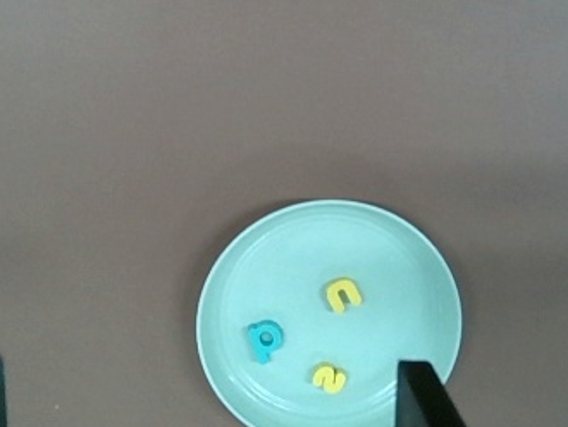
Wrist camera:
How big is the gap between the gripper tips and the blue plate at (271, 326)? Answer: 35.7 centimetres
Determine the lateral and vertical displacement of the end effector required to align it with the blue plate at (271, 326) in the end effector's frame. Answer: right by 3.0 centimetres; down by 12.8 centimetres
